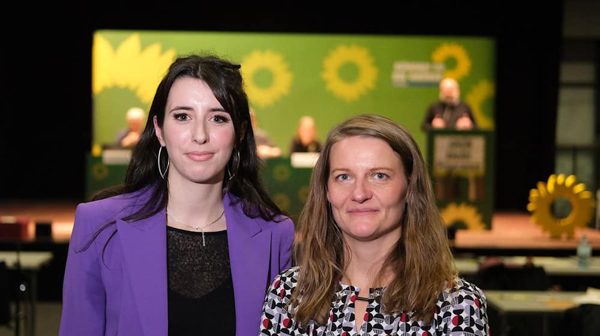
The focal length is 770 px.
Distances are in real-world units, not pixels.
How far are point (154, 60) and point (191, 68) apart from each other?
9608mm

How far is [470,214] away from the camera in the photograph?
8.44 meters

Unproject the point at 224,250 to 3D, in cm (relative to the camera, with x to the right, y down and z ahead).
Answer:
(-20, 22, 208)

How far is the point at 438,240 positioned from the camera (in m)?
1.79

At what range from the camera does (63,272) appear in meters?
7.11

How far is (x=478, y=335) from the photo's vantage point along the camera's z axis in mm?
1650

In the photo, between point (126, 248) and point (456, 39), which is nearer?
point (126, 248)

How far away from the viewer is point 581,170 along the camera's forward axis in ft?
39.3

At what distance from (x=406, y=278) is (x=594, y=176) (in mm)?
10964

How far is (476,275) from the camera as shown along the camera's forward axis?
482cm

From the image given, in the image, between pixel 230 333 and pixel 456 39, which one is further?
pixel 456 39

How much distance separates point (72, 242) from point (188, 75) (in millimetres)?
520

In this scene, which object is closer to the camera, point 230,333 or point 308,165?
point 230,333

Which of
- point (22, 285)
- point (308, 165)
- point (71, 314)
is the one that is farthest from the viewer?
point (308, 165)

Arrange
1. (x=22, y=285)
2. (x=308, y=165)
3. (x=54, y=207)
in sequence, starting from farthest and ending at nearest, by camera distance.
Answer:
1. (x=54, y=207)
2. (x=308, y=165)
3. (x=22, y=285)

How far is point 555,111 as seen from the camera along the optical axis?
11578 millimetres

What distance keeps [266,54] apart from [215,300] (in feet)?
31.9

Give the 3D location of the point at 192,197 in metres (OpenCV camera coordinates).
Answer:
(-0.29, 0.08, 2.06)

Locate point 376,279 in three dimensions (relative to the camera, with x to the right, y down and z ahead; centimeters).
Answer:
(18, 26, 179)

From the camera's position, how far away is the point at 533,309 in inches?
153

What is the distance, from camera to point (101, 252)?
1951 mm

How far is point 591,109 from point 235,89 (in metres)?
11.0

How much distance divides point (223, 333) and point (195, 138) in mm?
496
